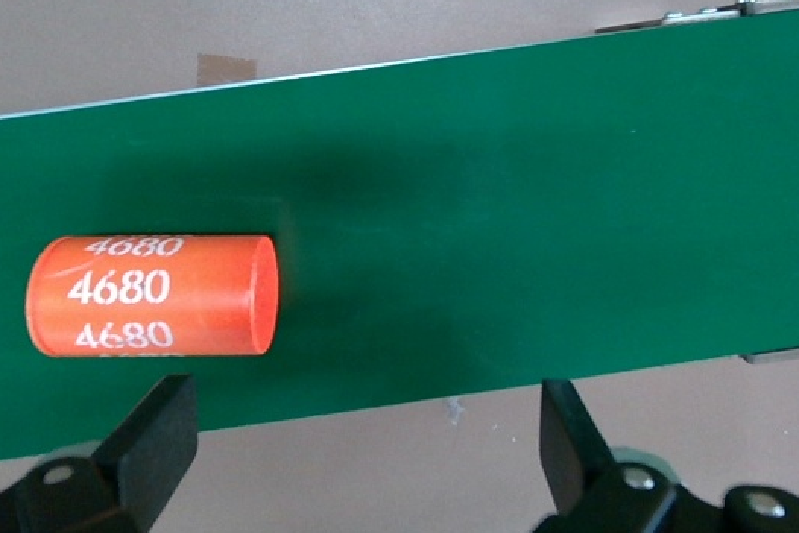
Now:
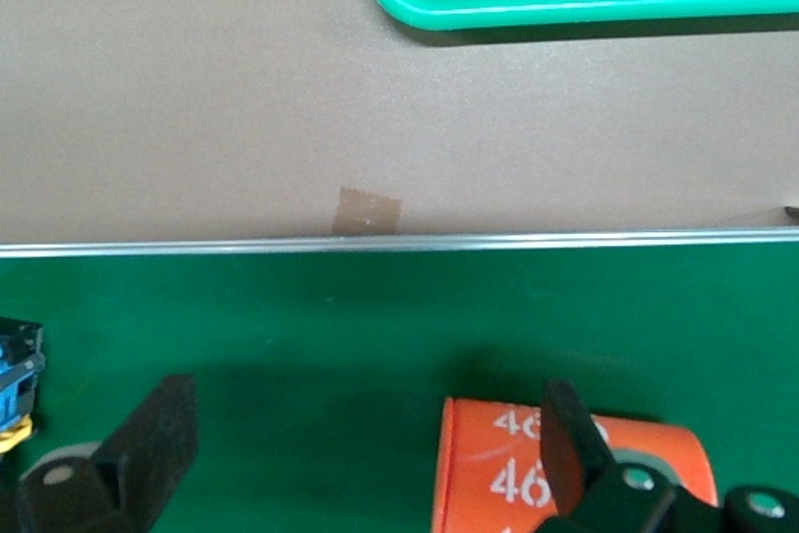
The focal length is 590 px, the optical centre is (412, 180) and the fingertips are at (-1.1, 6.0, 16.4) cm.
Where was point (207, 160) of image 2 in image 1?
[65, 41]
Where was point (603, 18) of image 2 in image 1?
out of view
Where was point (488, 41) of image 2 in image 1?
out of view
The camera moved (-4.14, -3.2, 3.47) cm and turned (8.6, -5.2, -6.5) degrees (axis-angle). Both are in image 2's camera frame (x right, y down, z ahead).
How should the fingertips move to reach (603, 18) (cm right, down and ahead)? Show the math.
Match in image 1: out of view, so can't triangulate
Estimated depth ≈ 24.0 cm
Right of the camera = (x - centre x) * depth / focal length = (603 - 412) * 24.0 / 590 = 7.8 cm
Down from the camera = (y - centre y) * depth / focal length = (18 - 180) * 24.0 / 590 = -6.6 cm
Offset = (right, down, depth) - fingertips = (7.8, -6.6, 24.0) - (-1.1, 6.0, 16.4) = (8.9, -12.6, 7.6) cm
Would closing now pinch that exact spot? no
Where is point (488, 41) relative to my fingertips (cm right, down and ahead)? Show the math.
Match in image 1: out of view, so can't triangulate
Estimated depth ≈ 26.7 cm
Right of the camera = (x - centre x) * depth / focal length = (488 - 412) * 26.7 / 590 = 3.4 cm
Down from the camera = (y - centre y) * depth / focal length = (41 - 180) * 26.7 / 590 = -6.3 cm
Offset = (right, down, depth) - fingertips = (3.4, -6.3, 26.7) - (-1.1, 6.0, 16.4) = (4.5, -12.3, 10.3) cm
Would closing now pinch that exact spot? no
